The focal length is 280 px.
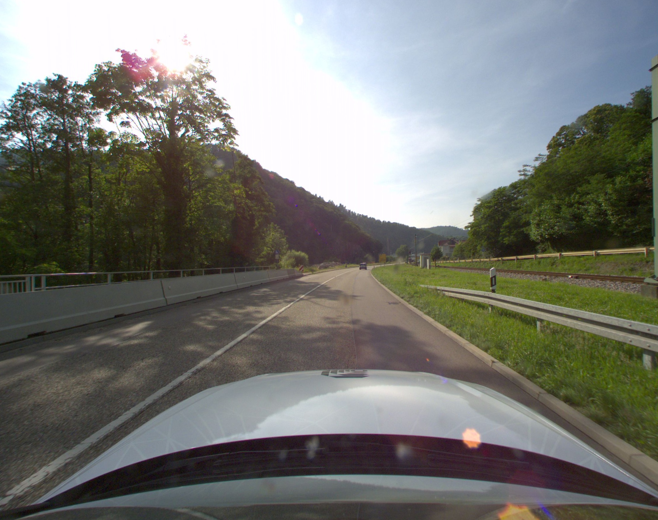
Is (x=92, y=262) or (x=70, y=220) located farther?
(x=92, y=262)

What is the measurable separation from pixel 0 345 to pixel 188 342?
3.14 metres

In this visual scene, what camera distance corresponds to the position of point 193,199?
22214 millimetres

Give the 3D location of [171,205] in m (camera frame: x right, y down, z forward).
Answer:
(-11.29, -3.89, 20.98)

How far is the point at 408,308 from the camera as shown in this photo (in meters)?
9.52

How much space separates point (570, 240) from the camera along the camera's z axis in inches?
1111

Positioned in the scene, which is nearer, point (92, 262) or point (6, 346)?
point (6, 346)

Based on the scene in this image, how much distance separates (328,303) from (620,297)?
941 centimetres

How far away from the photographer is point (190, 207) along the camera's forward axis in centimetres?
2255

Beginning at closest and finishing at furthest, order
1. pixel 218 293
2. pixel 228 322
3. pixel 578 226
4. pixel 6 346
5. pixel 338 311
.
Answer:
pixel 6 346
pixel 228 322
pixel 338 311
pixel 218 293
pixel 578 226

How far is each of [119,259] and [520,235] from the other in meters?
47.5

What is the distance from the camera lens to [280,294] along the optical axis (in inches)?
580

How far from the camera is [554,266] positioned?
80.2 feet

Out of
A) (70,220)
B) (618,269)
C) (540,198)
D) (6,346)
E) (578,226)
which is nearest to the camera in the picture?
(6,346)

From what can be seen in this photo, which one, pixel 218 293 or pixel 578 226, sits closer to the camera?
pixel 218 293

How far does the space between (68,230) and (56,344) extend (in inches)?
650

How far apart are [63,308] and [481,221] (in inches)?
2179

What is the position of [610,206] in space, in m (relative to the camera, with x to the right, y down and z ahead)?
(23.50, -4.39, 22.61)

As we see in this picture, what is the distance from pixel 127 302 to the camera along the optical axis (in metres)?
8.39

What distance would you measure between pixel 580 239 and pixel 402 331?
31.3 metres

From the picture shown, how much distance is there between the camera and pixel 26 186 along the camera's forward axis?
1675cm

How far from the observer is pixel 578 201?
27.2 meters

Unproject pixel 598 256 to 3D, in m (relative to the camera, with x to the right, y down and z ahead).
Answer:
(20.30, -0.26, 20.42)
